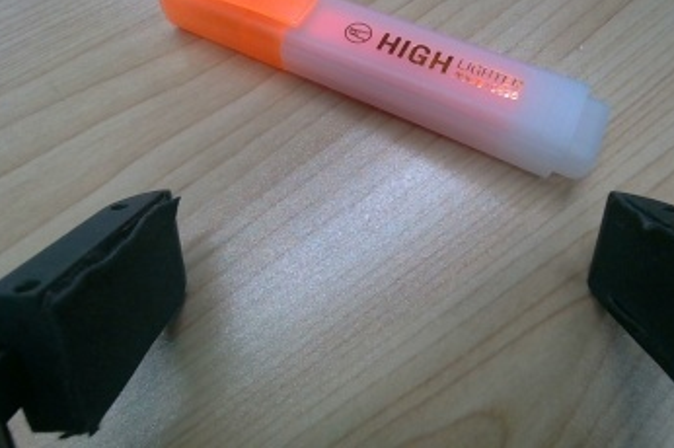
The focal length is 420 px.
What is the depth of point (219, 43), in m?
0.122
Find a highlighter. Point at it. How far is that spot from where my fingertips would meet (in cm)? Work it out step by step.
Where the fingertips would meet: at (398, 238), depth ≈ 11.2 cm
Highlighter: at (499, 104), depth ≈ 9.8 cm
Ahead = object depth - fingertip depth = 9.8 - 11.2 = -1.4 cm
Right of the fingertips ≈ 2.2 cm
Down from the fingertips ≈ -3.2 cm
Straight-line distance = √(ahead² + right² + down²) = √((-1.4)² + 2.2² + (-3.2)²) = 4.1 cm
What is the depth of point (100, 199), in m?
0.103
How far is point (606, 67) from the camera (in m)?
0.121
